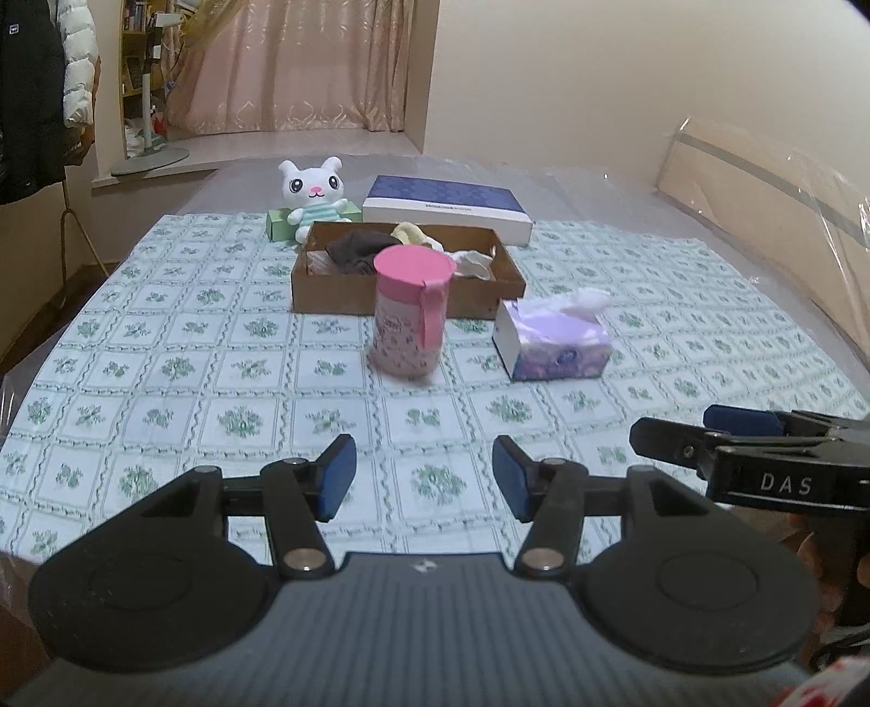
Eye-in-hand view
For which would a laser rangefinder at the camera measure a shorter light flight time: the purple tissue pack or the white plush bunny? the purple tissue pack
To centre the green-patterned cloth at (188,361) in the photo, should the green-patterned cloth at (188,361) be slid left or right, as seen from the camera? right
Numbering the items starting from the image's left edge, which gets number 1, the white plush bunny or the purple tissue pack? the white plush bunny
